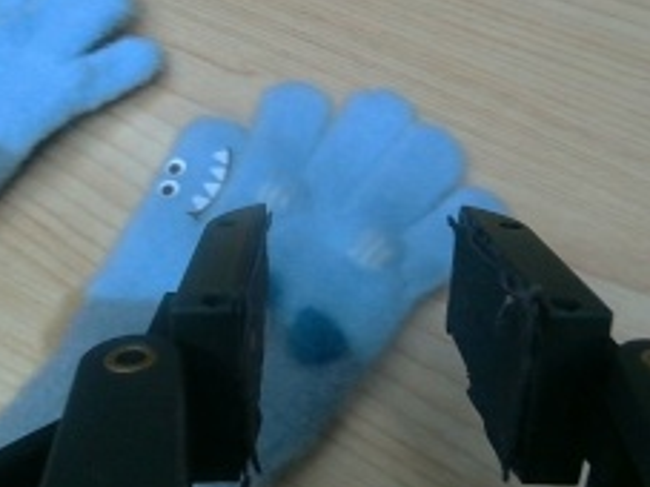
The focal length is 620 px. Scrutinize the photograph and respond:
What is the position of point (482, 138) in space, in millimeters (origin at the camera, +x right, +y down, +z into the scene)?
(45, -30, 179)

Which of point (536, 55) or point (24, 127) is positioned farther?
point (536, 55)

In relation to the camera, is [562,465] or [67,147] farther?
[67,147]

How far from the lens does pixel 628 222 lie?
0.17m

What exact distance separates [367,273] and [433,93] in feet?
0.23

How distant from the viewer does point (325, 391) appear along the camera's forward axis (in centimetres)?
13.5

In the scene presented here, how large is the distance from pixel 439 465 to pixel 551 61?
124 millimetres

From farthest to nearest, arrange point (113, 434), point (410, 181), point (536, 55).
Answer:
point (536, 55), point (410, 181), point (113, 434)

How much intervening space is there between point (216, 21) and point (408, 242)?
101mm

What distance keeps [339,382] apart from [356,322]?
14 mm

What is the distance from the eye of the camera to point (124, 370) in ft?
0.23

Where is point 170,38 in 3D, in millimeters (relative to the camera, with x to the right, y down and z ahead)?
(-50, -66, 196)

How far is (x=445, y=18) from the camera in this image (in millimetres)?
199

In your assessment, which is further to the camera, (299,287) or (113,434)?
(299,287)

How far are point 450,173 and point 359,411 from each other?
2.60 inches

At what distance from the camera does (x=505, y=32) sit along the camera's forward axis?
0.20 meters

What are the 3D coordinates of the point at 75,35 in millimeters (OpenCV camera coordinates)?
(-75, -62, 181)

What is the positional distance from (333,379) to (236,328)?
0.07m

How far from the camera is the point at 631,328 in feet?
0.51

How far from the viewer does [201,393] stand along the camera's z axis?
7.5cm

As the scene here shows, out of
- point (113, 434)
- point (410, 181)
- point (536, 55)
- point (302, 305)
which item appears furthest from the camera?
point (536, 55)

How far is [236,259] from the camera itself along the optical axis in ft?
0.28

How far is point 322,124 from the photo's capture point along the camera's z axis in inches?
6.90
